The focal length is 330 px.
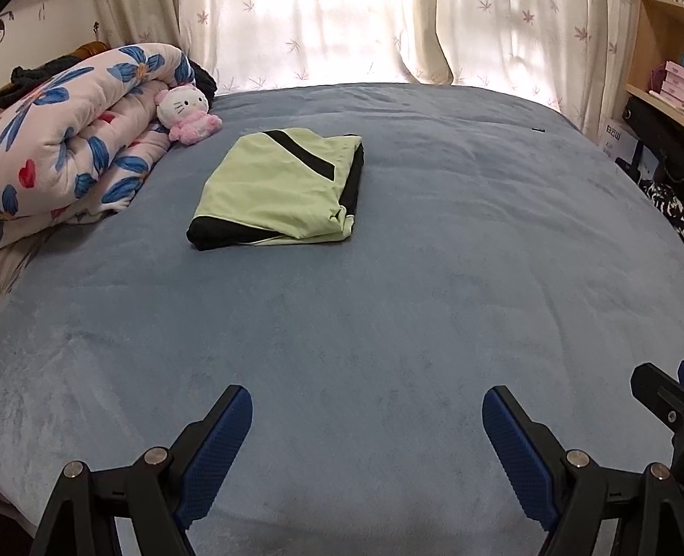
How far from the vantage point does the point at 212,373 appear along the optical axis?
33.6 cm

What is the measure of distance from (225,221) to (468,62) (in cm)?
119.8

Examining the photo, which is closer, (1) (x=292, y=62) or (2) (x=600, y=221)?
(2) (x=600, y=221)

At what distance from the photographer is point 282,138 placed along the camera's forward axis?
622 mm

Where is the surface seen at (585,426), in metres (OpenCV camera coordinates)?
(0.263, 0.156, 0.250)

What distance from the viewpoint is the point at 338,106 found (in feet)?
3.04

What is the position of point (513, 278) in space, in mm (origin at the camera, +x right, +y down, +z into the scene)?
(241, -3, 413)

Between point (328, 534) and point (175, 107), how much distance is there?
1000 millimetres

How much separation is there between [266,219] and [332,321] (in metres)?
0.21

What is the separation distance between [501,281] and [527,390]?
0.543ft

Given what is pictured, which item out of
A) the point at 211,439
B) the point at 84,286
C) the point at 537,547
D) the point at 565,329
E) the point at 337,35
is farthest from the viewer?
the point at 337,35

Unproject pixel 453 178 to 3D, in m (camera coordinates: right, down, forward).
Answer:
(0.218, -0.203, 0.602)

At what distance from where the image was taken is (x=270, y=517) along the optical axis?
0.735 ft

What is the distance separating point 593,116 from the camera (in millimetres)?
984

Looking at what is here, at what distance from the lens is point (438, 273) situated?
426 mm

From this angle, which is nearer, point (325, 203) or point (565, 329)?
point (565, 329)

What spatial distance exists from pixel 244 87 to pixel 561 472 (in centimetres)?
146.9

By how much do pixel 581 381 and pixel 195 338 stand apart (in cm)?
47.1

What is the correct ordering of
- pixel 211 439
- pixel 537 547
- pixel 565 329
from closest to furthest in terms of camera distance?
pixel 211 439 < pixel 537 547 < pixel 565 329

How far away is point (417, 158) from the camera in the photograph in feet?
2.15

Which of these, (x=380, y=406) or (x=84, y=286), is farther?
(x=84, y=286)

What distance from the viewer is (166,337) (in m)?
0.37

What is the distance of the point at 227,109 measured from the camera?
1.01 m
